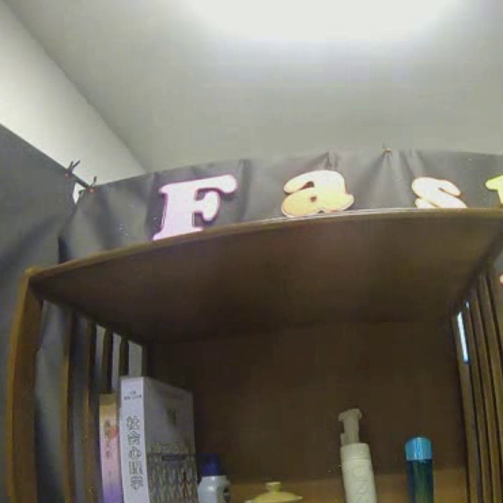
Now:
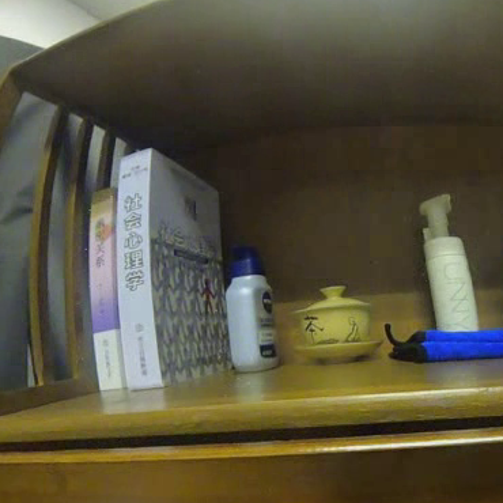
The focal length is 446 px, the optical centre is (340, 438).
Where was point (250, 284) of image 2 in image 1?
[215, 483]
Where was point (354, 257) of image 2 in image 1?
[292, 446]
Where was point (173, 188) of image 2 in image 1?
[159, 405]
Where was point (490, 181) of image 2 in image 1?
[398, 380]
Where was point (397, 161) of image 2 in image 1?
[327, 365]
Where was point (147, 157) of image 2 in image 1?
[140, 382]
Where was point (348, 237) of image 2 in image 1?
[288, 431]
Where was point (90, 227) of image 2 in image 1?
[100, 425]
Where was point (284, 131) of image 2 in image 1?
[243, 334]
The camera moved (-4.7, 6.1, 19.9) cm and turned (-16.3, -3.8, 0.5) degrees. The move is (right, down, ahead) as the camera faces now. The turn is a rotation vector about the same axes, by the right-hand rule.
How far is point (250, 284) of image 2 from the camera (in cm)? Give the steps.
Same point in image 1: (215, 483)
Lens distortion: too large to triangulate
Depth ≈ 37.8 cm
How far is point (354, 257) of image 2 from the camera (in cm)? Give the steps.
Same point in image 1: (292, 446)
Lens distortion: too large to triangulate
Depth ≈ 48.3 cm
